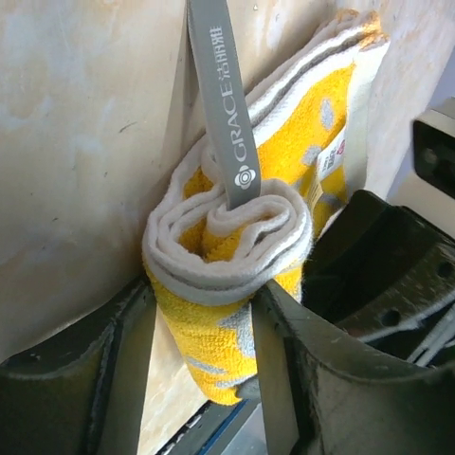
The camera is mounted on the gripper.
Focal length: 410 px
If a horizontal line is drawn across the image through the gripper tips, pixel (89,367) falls below it.
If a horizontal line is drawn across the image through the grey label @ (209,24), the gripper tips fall below it.
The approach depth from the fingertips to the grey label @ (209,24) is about 3.3 cm.
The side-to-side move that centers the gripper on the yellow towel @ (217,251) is 0.5 cm right.
